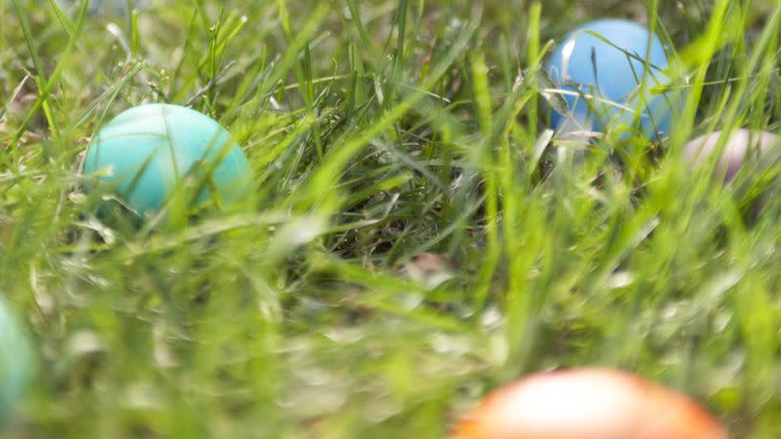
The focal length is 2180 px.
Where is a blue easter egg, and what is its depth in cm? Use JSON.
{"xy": [169, 160], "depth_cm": 59.0}
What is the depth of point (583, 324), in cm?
55.4
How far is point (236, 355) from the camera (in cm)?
53.9
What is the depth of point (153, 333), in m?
0.544
